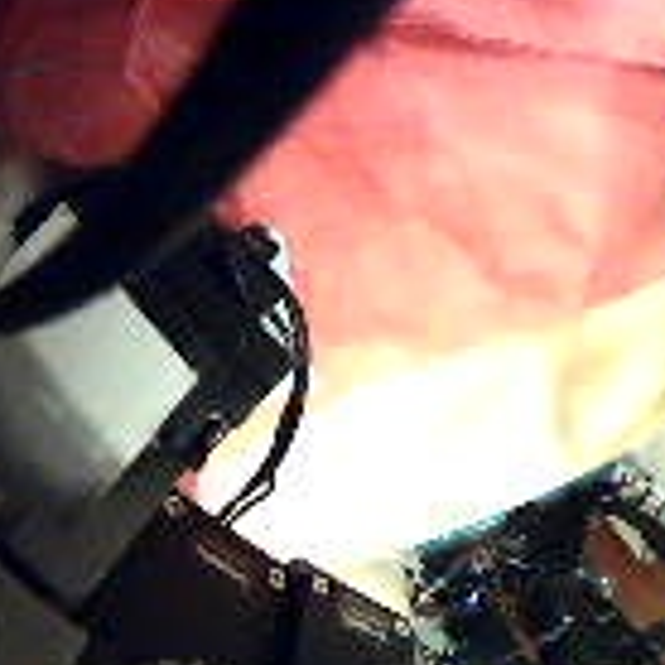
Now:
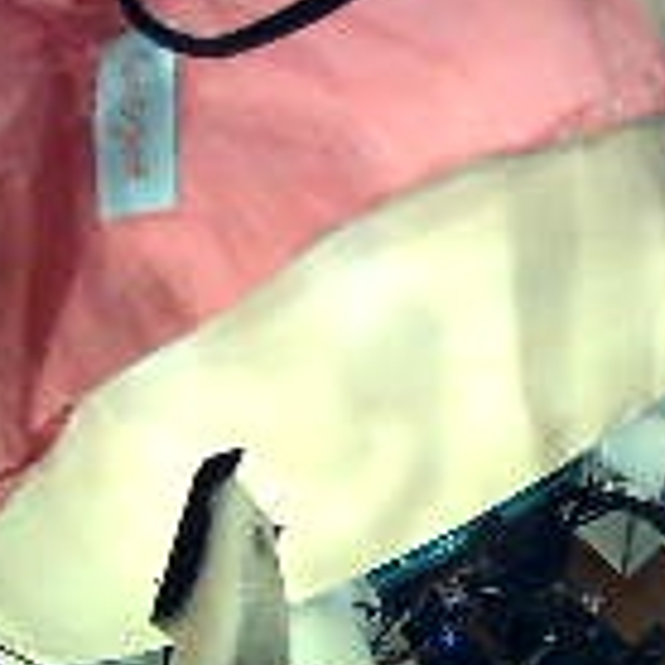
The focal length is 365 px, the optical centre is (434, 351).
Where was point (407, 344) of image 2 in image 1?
[482, 365]
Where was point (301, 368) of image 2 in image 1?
[389, 383]
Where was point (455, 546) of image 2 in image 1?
[493, 526]
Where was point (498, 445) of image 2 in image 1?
[548, 450]
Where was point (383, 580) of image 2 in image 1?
[425, 550]
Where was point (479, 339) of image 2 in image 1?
[544, 362]
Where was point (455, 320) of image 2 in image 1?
[526, 346]
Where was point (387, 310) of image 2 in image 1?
[469, 337]
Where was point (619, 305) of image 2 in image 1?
out of view
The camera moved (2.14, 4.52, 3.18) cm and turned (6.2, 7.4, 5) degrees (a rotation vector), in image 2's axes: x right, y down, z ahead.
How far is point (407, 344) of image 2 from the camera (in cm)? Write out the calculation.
Match in image 1: (482, 365)
Lens distortion: small
Corrected for the turn = (482, 365) rotated by (-6.2, -7.4, -5) degrees = (438, 402)
Disparity in y = 402 − 344 = 58 px
Pixels from centre = 402 − 351 = 51 px
Depth = (focal length × move down − pixels from centre × move ahead) / disparity = (365 × 4.52 − 51 × 3.18) / 58 = (1649.8 − 162.18) / 58 = 1487.62 / 58 = 25.6 cm
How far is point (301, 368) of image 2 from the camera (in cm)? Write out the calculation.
Match in image 1: (389, 383)
Lens distortion: small
Corrected for the turn = (389, 383) rotated by (-6.2, -7.4, -5) degrees = (344, 431)
Disparity in y = 431 − 368 = 63 px
Pixels from centre = 431 − 351 = 80 px
Depth = (focal length × move down − pixels from centre × move ahead) / disparity = (365 × 4.52 − 80 × 3.18) / 63 = (1649.8 − 254.4) / 63 = 1395.4 / 63 = 22.1 cm
